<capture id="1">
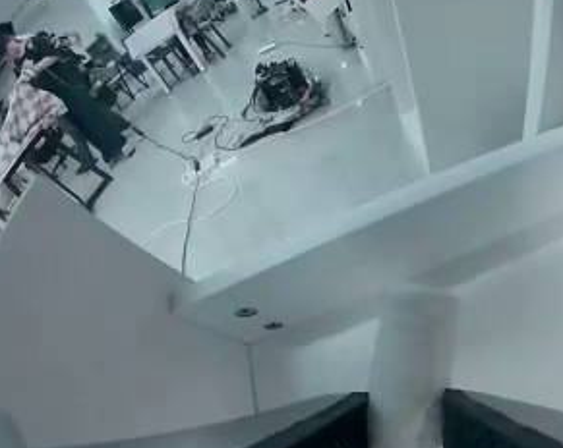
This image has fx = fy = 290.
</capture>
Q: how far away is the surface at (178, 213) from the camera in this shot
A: 4.8 feet
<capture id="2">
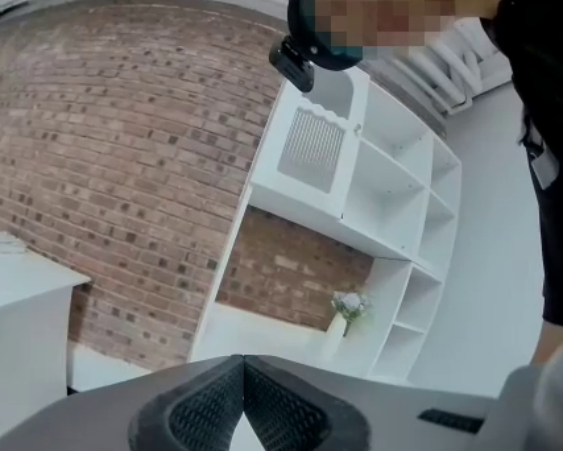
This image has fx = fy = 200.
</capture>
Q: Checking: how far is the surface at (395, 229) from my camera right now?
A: 2.9 feet
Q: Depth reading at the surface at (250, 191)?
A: 1.8 feet
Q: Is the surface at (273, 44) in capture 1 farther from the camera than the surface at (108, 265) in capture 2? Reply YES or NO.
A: YES
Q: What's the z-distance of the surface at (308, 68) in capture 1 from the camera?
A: 6.0 feet
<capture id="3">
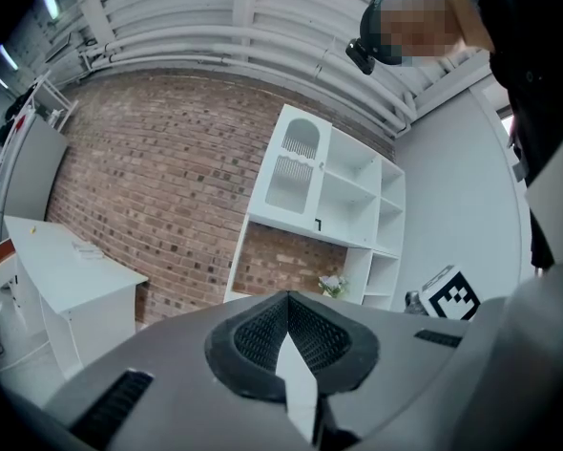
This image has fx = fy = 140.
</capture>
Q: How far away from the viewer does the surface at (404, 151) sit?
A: 3.8 feet
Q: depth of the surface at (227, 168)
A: 2.8 feet
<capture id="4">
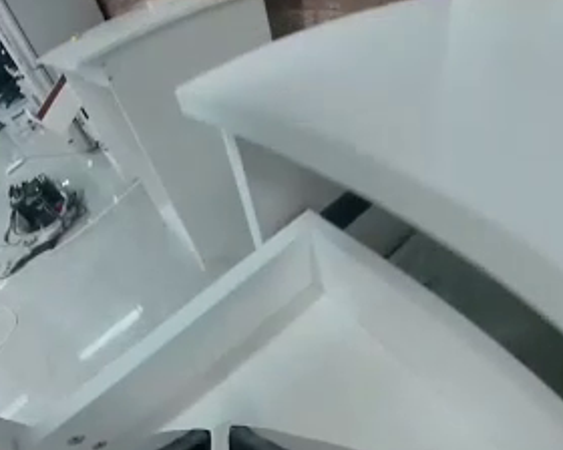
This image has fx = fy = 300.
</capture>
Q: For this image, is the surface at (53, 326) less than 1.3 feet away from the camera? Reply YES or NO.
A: NO
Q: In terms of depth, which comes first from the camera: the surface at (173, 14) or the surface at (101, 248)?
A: the surface at (173, 14)
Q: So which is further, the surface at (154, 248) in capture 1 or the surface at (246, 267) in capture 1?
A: the surface at (154, 248) in capture 1
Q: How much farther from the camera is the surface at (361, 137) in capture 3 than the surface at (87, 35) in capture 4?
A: 0.6 feet
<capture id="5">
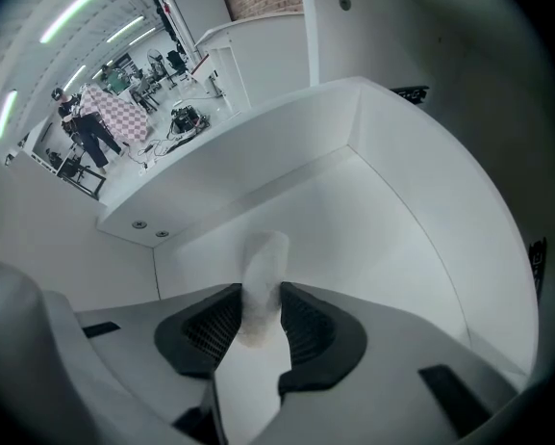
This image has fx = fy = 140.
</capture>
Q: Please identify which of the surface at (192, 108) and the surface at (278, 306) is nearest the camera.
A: the surface at (278, 306)
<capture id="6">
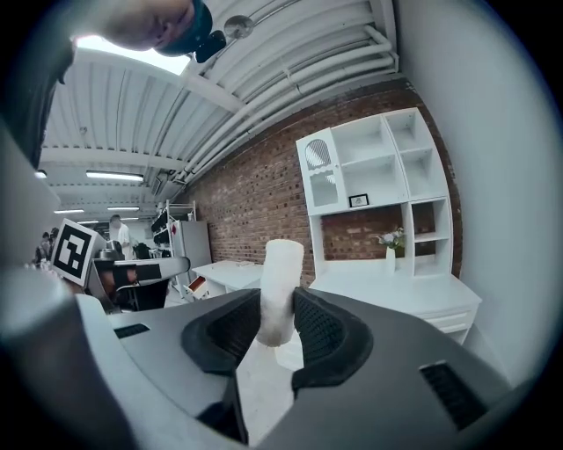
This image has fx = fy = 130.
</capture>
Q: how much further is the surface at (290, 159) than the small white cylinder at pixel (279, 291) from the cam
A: 4.3 feet
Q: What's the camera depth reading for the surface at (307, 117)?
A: 4.1 feet
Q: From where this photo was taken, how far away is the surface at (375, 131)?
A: 2.7 feet
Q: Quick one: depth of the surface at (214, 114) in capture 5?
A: 3.8 feet
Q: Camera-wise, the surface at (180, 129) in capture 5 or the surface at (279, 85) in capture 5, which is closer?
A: the surface at (279, 85) in capture 5
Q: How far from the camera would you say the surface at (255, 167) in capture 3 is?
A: 3.0 feet
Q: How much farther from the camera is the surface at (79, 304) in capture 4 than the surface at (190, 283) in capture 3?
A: 0.5 feet
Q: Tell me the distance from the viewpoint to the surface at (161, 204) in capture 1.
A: 5.3 feet
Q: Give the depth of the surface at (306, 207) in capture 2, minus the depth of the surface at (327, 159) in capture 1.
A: -1.8 feet
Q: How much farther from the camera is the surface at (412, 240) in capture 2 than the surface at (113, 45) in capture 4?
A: 0.8 feet
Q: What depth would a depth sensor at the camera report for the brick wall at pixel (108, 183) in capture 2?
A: 2.2 feet
